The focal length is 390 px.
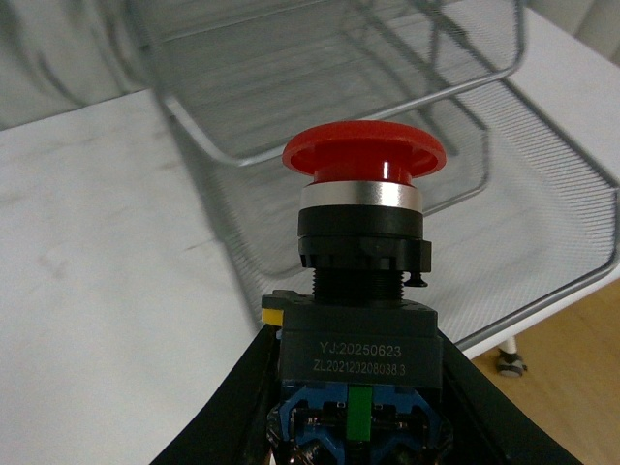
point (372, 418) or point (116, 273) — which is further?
point (116, 273)

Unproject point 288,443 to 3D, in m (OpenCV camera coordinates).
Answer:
(-0.004, 0.040, 0.074)

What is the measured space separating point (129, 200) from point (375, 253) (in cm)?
40.3

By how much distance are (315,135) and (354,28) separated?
0.459 metres

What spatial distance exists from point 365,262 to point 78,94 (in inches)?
20.95

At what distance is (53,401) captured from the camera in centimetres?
30.8

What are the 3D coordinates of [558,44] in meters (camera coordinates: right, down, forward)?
(0.369, -0.288, 0.569)

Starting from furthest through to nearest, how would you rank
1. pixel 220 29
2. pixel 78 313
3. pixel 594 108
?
1. pixel 594 108
2. pixel 220 29
3. pixel 78 313

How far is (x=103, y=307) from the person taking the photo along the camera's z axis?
1.151 feet

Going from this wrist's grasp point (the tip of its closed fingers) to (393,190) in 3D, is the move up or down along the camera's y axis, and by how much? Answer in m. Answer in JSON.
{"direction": "up", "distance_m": 0.031}

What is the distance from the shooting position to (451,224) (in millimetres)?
366

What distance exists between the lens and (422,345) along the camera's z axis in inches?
2.86

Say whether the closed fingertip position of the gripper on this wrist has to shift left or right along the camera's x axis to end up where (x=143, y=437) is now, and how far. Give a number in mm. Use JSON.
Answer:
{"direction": "left", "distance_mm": 136}

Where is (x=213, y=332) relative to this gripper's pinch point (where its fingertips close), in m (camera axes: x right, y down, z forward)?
(-0.093, 0.061, 0.234)

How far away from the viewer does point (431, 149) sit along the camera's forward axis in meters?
0.079

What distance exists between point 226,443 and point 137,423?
289mm

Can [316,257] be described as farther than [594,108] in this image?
No

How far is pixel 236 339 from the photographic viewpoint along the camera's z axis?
0.332 meters

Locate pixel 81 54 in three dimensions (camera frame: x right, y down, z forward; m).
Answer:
(-0.257, -0.207, 0.432)

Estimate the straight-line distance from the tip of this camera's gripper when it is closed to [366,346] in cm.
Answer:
3.0

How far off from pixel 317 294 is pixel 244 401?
0.084 ft

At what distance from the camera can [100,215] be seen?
1.337 ft

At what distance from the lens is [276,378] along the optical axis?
7.7cm

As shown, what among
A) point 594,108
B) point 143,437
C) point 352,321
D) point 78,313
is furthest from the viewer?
point 594,108

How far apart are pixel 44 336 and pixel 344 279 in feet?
1.188

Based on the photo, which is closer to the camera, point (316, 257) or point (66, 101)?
point (316, 257)

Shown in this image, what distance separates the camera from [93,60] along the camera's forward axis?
44.4cm
